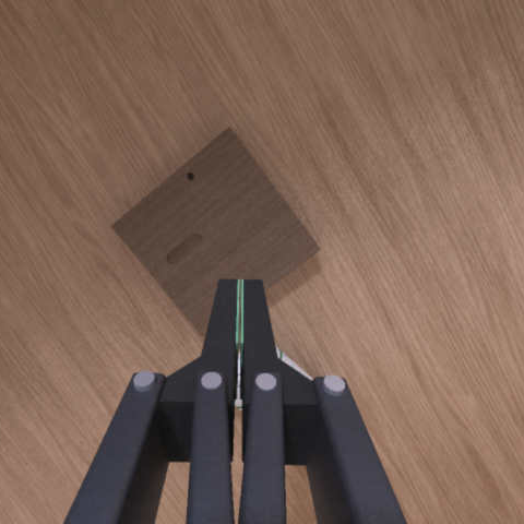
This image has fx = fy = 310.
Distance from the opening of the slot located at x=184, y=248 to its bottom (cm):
0.4 cm
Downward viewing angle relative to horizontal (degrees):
80 deg
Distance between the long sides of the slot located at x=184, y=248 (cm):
1.1 cm
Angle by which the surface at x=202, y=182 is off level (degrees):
0 deg
